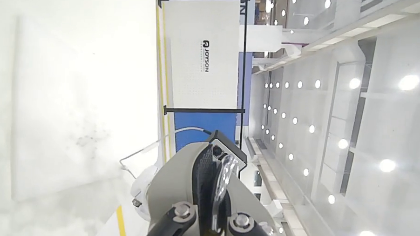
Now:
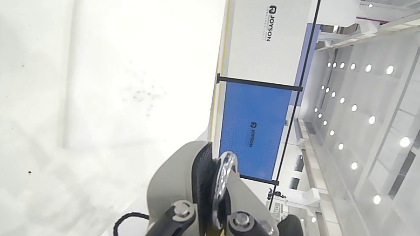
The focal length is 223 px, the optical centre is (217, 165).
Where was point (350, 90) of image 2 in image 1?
[288, 105]
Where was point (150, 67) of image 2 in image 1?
[90, 113]
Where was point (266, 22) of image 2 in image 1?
[202, 55]
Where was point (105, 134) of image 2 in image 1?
[51, 180]
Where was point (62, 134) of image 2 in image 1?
[10, 186]
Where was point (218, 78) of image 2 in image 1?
[165, 110]
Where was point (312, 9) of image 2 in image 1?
[241, 39]
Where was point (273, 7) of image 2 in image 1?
[206, 42]
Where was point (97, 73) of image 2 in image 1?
[38, 127]
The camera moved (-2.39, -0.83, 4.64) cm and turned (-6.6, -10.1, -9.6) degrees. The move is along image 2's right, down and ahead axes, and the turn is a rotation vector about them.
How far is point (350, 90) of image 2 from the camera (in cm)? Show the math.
Same point in image 1: (288, 105)
Lens distortion: small
Without the rotation = (288, 105) rotated by (6.6, 10.1, 9.6) degrees = (351, 88)
Disparity in y = 88 − 90 = -2 px, too small to triangulate
Depth ≈ 872.2 cm
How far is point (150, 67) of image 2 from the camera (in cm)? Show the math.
Same point in image 1: (90, 113)
Lens distortion: small
Without the rotation = (90, 113) rotated by (6.6, 10.1, 9.6) degrees = (146, 73)
Disparity in y = 73 − 67 = 6 px, too small to triangulate
Depth ≈ 34.0 cm
